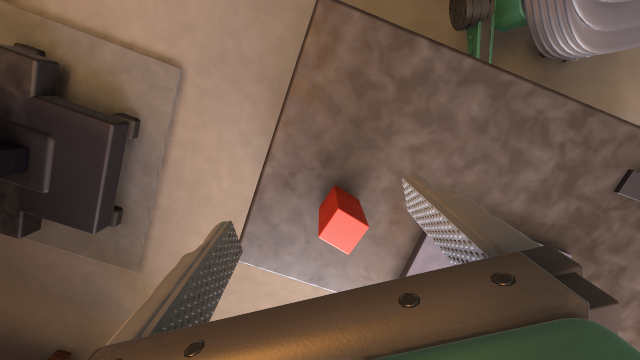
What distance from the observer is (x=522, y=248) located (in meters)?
0.086

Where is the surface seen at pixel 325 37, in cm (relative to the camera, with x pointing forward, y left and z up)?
(50.1, -1.0, 24.9)

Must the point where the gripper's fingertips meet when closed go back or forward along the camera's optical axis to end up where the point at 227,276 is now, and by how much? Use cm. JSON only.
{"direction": "back", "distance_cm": 2.6}

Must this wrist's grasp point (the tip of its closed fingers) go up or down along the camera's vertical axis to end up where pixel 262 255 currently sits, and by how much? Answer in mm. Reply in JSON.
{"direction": "down", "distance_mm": 139}

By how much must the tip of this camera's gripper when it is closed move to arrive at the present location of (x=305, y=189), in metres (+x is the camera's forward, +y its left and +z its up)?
(0.392, 0.029, 0.004)

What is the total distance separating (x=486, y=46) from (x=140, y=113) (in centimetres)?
100.8

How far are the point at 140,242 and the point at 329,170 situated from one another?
87.2cm

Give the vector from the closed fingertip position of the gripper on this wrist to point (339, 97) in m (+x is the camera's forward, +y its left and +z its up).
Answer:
(0.344, -0.036, 0.175)

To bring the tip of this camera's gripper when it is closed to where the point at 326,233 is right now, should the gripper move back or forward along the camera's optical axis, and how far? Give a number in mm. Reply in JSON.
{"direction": "forward", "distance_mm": 276}

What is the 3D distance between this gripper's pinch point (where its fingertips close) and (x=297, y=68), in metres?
0.402

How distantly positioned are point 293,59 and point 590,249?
0.892m

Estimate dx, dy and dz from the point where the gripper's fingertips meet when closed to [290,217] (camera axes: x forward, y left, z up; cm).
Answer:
(40.8, 6.1, -5.4)

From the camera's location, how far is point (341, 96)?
528 millimetres

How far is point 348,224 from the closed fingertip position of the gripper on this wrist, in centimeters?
27.9

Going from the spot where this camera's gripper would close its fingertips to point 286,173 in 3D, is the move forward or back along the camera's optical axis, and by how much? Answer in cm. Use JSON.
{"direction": "forward", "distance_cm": 38.3}

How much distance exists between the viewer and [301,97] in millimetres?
529

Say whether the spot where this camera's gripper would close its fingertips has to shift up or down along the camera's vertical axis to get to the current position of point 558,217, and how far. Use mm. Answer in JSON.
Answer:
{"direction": "down", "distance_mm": 54}

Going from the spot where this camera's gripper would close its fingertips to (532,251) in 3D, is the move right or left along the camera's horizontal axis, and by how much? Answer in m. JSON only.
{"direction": "right", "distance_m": 0.061}

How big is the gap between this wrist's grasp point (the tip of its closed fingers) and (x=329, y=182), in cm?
38.9

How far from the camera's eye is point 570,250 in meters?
0.611
